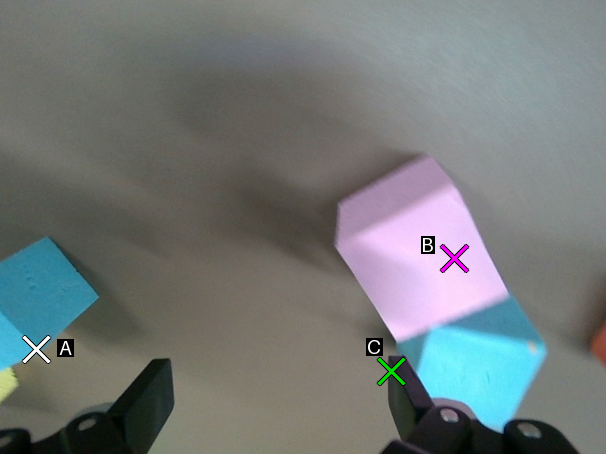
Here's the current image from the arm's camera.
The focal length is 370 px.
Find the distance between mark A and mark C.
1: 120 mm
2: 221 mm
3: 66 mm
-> 2
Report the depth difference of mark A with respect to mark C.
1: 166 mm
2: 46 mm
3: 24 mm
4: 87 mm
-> 4
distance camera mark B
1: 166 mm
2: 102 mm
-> 1
